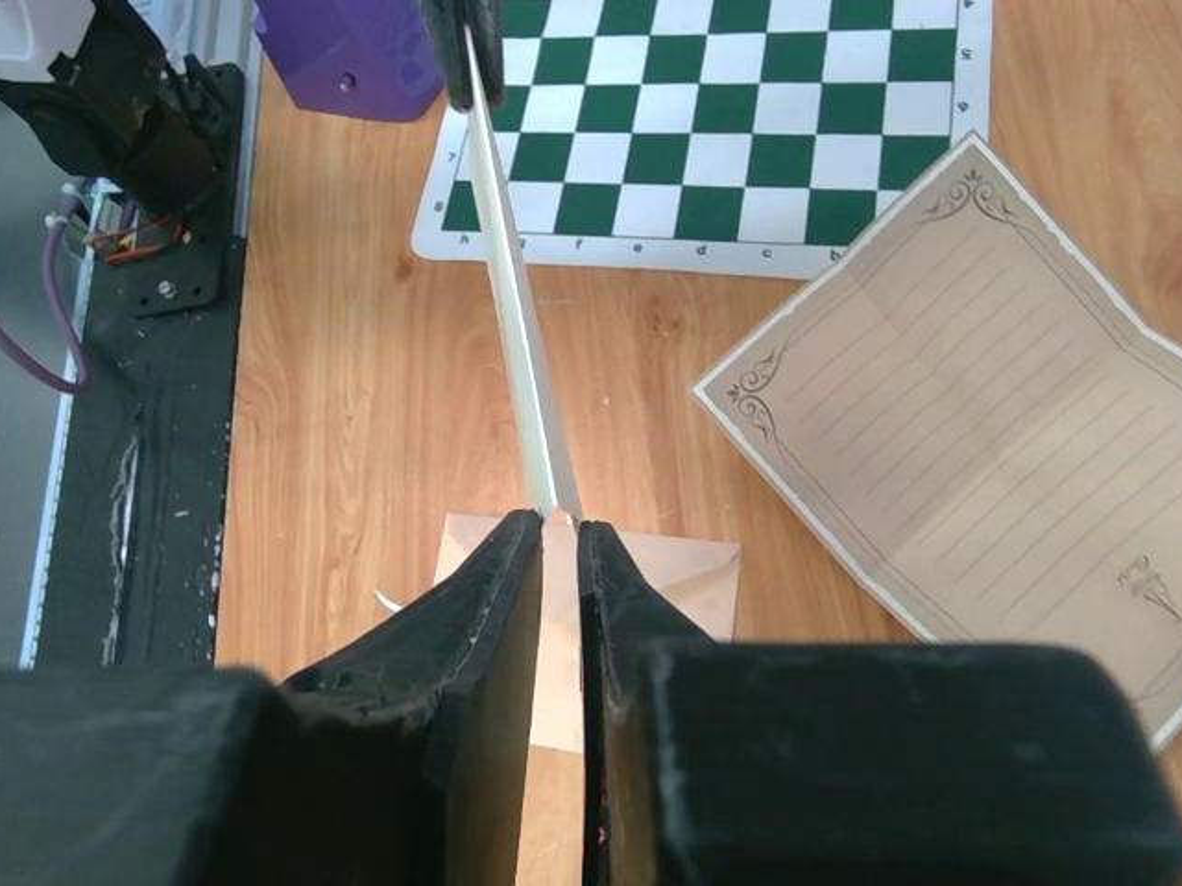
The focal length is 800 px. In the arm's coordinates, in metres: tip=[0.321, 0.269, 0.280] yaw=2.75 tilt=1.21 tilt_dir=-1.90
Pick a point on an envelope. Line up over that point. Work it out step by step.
Envelope: at (686, 563)
Where the gripper would land: (665, 642)
Offset right in the image: about 0.011 m
Offset up in the image: about 0.039 m
Image right, in the arm's axes = (cos(yaw), sin(yaw)) = (cos(2.75), sin(2.75)) = (-0.924, 0.382)
Image up, in the arm's axes = (-sin(yaw), cos(yaw)) = (-0.382, -0.924)
Move = offset right * image right + offset up * image up = 0.011 * (-0.924, 0.382) + 0.039 * (-0.382, -0.924) = (-0.025, -0.032) m
New position = tip + move = (0.321, 0.269) + (-0.025, -0.032) = (0.296, 0.237) m
Length of the move = sqrt((-0.025)^2 + (-0.032)^2) = 0.041 m
Lined up before moving (within 0.02 m)? 0.041 >= 0.02, so no
